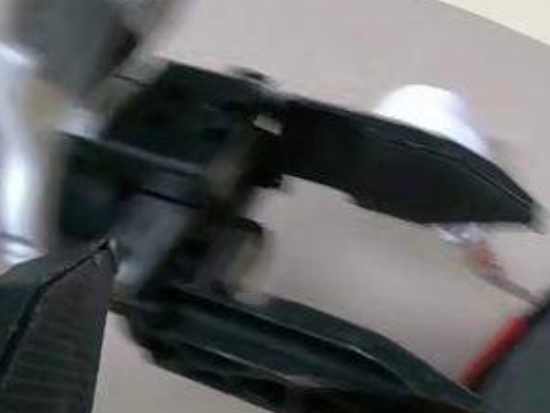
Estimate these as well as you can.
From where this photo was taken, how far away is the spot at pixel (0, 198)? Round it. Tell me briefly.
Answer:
Around 19 centimetres.
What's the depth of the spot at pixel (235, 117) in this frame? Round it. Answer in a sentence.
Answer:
The camera is 19 centimetres from the spot at pixel (235, 117).
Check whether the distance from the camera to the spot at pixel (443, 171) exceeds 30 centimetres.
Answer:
no
